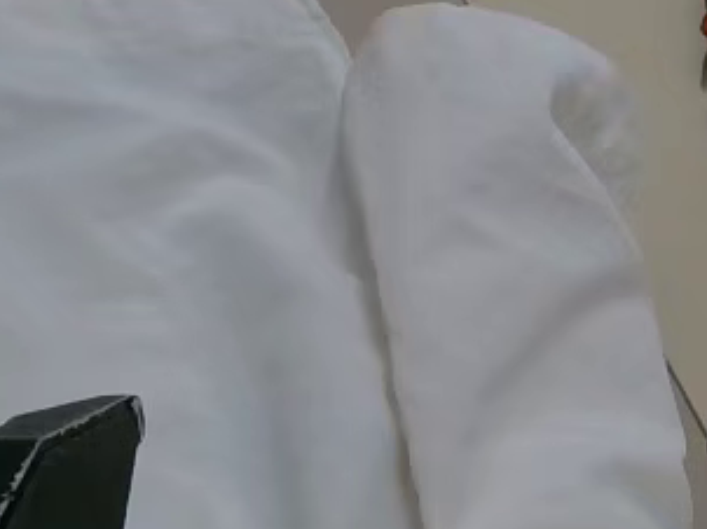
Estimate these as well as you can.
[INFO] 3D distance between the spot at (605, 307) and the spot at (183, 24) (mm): 192
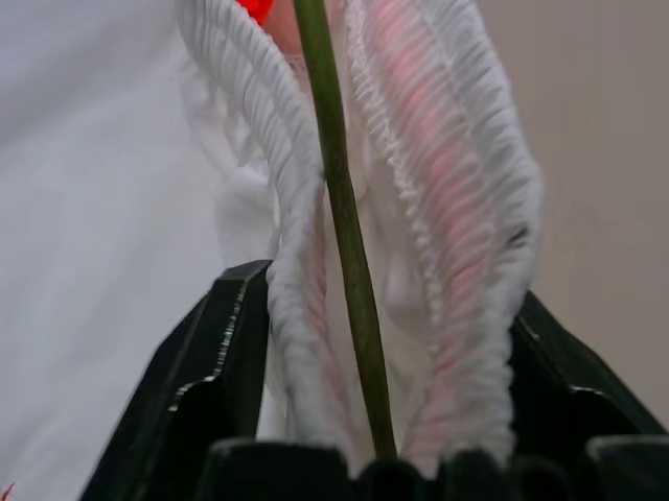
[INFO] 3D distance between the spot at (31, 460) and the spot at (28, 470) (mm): 3
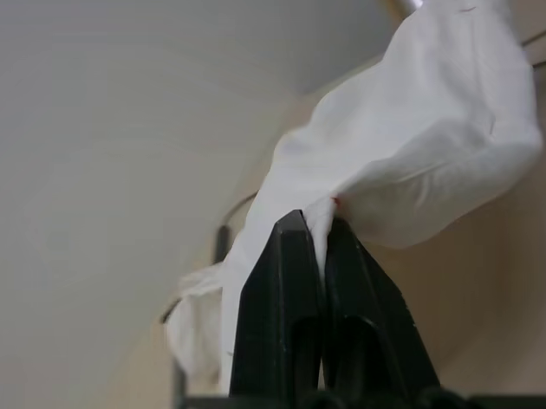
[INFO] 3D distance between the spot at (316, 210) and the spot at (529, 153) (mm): 69
